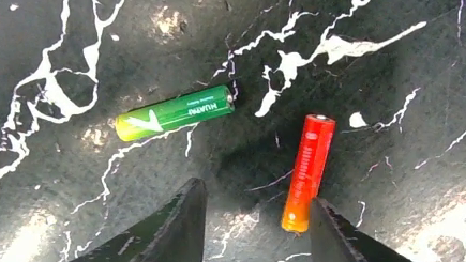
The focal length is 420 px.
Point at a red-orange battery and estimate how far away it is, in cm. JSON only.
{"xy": [318, 127], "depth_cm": 14.4}
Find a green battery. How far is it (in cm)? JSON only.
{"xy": [207, 104], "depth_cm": 14.5}
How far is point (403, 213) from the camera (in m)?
0.158
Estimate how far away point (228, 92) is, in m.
0.147
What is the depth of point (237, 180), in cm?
16.2
